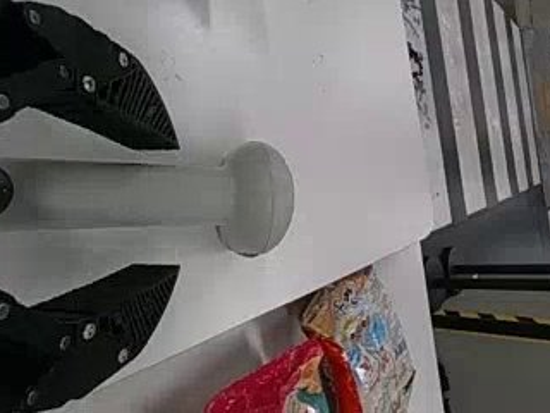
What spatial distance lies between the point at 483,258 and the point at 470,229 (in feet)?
1.262

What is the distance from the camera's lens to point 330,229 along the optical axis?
35.4 cm

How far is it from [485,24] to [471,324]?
371.2 centimetres

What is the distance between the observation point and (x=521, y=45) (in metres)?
5.039

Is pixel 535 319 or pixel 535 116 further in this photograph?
pixel 535 116

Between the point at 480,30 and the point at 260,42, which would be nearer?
the point at 260,42

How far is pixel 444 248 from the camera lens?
7.963ft

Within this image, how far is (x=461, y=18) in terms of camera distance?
3.184 m

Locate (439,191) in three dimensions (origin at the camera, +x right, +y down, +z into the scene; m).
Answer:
(1.107, -0.099, 2.449)

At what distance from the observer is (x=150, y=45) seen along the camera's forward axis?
0.785ft

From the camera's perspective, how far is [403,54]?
1.622ft

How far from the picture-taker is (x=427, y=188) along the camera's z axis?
509 mm

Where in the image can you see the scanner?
(260, 202)

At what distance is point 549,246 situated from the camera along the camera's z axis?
513.6cm

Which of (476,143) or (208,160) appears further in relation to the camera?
(476,143)

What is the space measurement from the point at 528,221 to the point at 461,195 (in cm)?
228.6

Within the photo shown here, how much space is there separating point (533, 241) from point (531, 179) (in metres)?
0.859

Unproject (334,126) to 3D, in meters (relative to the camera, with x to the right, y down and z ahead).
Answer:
(0.060, -0.080, 0.370)
